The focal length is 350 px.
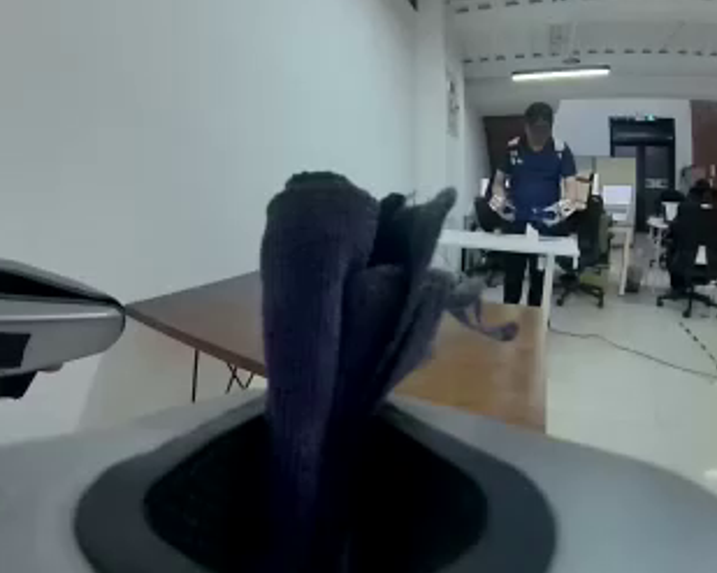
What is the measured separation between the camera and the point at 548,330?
263.7cm

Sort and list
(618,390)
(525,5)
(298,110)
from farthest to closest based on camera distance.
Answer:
1. (525,5)
2. (618,390)
3. (298,110)

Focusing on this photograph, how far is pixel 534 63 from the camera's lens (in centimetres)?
387.9

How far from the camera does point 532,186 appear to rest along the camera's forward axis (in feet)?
7.068

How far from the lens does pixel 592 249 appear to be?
2.965 m

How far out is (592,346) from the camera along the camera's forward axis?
7.611 ft

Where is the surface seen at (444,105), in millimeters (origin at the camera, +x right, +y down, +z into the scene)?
(773, -1530, 2724)

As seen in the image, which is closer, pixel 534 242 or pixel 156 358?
pixel 156 358

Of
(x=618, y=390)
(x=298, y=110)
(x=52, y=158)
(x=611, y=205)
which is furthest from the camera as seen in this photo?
(x=611, y=205)

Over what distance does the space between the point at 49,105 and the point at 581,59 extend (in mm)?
5329

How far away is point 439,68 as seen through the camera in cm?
264.4

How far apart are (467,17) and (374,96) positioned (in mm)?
1953

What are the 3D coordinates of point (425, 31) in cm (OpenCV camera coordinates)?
(65.7, -223.4, 258.5)

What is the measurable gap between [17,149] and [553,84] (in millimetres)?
5566

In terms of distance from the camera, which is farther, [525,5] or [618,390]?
[525,5]

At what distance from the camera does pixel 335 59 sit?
1.617 m

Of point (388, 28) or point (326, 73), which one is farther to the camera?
point (388, 28)

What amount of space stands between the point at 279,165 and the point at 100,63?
816 mm

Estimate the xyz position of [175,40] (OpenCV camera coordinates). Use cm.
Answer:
(-57.9, -76.7, 84.0)

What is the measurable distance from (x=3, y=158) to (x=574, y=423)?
2.365 metres

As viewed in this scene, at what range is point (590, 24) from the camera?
9.191 ft

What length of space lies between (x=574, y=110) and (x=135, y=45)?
20.986ft

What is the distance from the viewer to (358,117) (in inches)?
75.73
